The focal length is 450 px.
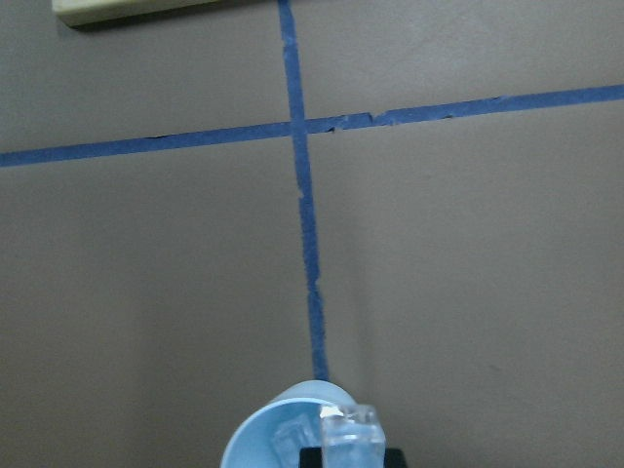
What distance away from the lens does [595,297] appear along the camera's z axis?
278mm

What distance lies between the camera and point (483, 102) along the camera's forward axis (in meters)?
0.29

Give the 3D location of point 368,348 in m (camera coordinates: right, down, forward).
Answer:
(0.035, 0.073, 0.285)

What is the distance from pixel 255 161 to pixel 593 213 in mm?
218

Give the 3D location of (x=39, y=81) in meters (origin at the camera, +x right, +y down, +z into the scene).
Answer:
(-0.193, -0.107, 0.317)

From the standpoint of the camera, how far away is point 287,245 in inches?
11.59

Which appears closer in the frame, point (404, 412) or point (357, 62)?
point (404, 412)

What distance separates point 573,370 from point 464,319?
0.235 ft

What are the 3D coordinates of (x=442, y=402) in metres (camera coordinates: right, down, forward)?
(0.080, 0.105, 0.279)

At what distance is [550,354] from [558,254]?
0.06 metres

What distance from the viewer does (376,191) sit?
0.29m

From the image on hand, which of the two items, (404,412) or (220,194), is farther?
(220,194)

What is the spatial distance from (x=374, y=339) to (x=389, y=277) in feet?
0.13

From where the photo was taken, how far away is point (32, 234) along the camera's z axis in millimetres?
307

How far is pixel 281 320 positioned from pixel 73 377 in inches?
5.62

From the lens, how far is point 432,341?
0.28m

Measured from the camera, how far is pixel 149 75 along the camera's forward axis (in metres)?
0.31

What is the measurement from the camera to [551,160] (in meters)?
0.29

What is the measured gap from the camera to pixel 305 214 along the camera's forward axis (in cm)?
29.5

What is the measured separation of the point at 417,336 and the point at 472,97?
15.9cm
